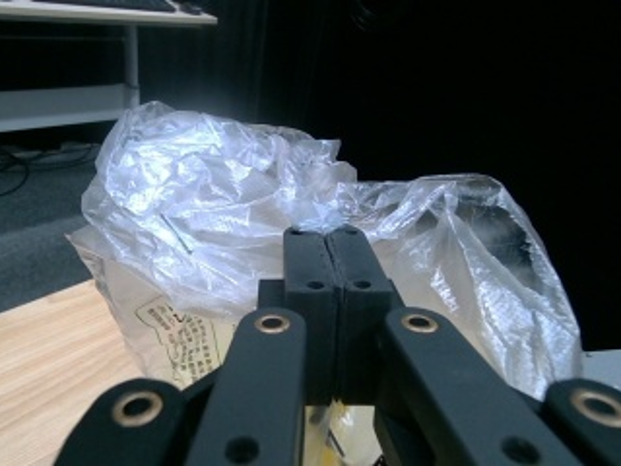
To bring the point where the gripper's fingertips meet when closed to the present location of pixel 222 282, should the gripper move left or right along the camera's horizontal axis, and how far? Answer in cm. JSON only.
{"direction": "left", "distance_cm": 2.6}

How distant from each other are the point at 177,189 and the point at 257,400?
104 millimetres

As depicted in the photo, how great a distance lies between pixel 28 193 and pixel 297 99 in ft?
3.738

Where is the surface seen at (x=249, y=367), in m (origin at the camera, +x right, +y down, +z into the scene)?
(-0.009, 0.020, 0.062)

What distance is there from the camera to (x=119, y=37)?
5.666ft

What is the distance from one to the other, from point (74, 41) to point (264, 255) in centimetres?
193.2

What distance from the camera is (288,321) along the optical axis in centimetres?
7.4

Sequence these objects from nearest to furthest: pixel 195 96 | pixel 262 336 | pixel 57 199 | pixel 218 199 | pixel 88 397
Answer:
pixel 262 336 → pixel 218 199 → pixel 88 397 → pixel 57 199 → pixel 195 96

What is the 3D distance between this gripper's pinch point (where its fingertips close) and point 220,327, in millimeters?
32

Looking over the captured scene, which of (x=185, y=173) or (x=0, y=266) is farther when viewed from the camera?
(x=0, y=266)

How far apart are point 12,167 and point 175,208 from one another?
2.032 m

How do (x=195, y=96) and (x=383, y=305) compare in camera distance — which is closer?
(x=383, y=305)

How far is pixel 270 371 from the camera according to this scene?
2.40 inches

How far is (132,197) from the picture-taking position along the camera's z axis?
5.42 inches

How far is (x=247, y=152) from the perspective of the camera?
0.164m

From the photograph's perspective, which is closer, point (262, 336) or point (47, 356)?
point (262, 336)

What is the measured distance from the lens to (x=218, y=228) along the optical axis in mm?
135

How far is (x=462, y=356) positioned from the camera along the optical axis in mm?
66

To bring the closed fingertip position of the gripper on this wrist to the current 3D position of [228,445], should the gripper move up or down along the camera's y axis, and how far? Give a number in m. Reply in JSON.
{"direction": "down", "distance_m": 0.017}

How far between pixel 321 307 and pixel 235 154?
97mm

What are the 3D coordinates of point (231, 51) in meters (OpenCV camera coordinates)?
(-0.437, -1.004, 2.299)

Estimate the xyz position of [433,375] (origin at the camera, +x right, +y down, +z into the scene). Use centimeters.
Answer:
(1.8, 2.1, 6.2)

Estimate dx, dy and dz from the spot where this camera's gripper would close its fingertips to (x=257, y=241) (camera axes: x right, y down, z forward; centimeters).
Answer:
(-1.8, -0.5, 2.0)

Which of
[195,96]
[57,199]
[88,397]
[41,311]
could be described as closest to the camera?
[88,397]

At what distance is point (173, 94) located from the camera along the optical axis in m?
2.185

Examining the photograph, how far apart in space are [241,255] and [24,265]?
147.7 centimetres

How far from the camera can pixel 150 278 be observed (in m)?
0.118
